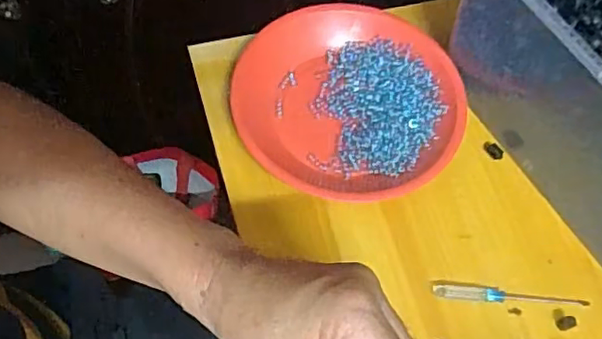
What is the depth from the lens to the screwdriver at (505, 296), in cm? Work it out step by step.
Edge pixels: (430, 289), (590, 305)
Actual size across the view ≈ 12.7 cm
Apparent size = sqrt((590 - 430)^2 + (305 - 289)^2) = 161 px
Focal length ≈ 570 px
Distance = focal length * actual size / apparent size = 570 * 12.7 / 161 = 45.0 cm
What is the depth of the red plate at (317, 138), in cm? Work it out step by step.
Edge pixels: (229, 105), (468, 105)
Actual size across the view ≈ 21.0 cm
Apparent size = 468 - 229 = 239 px
Distance = focal length * actual size / apparent size = 570 * 21.0 / 239 = 50.1 cm
